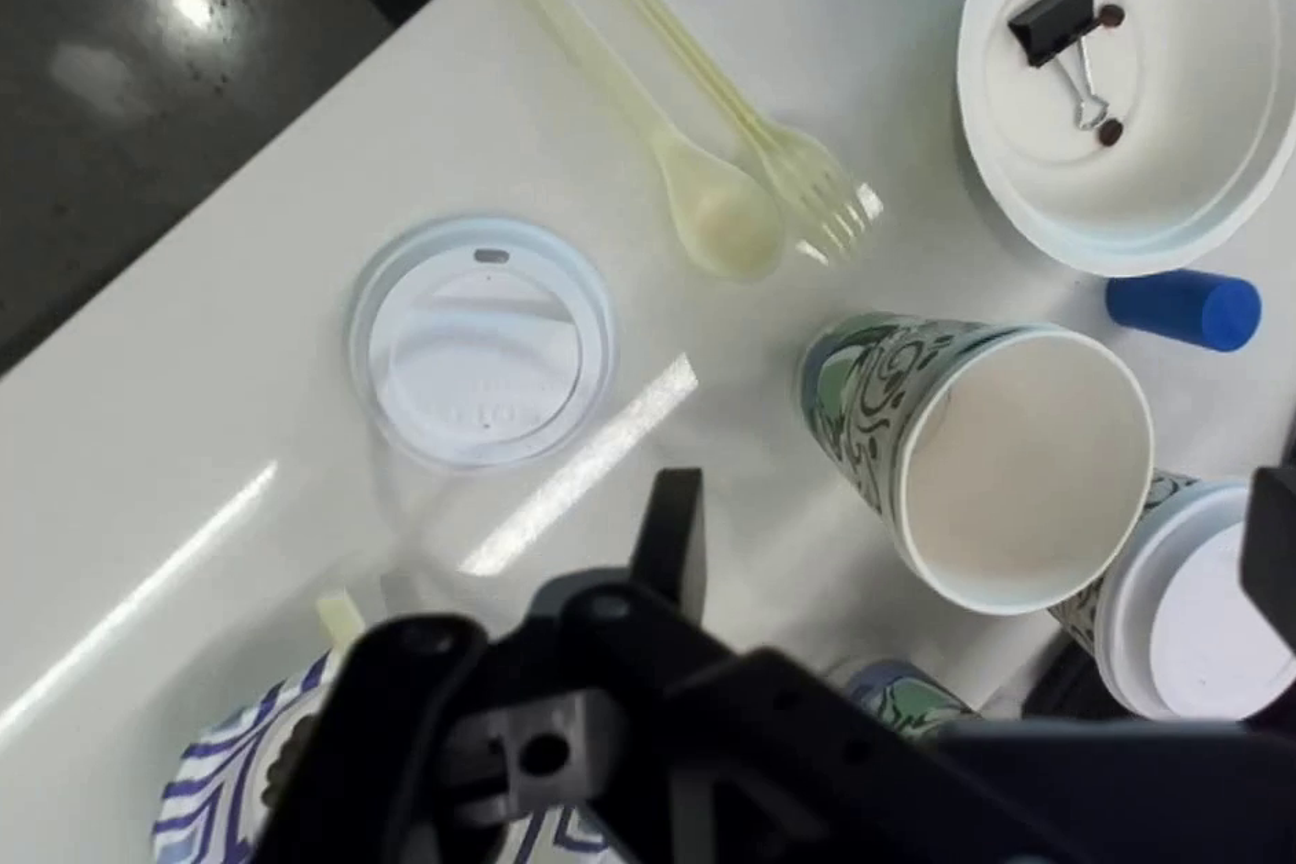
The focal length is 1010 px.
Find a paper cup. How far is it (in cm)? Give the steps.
Location: (1032, 394)
Edges: (963, 606), (982, 325)
Apparent size = sqrt((982 - 963)^2 + (606 - 325)^2) = 282 px
Physical size: about 8.4 cm
Distance from the camera = focal length * physical size / apparent size = 1010 * 8.4 / 282 = 30.1 cm
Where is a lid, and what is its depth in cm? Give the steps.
Location: (482, 322)
Edges: (350, 357), (612, 325)
Apparent size = sqrt((612 - 350)^2 + (357 - 325)^2) = 264 px
Physical size: about 8.7 cm
Distance from the camera = focal length * physical size / apparent size = 1010 * 8.7 / 264 = 33.3 cm
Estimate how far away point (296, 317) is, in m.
0.34
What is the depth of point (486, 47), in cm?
33.7
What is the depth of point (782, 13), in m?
0.37
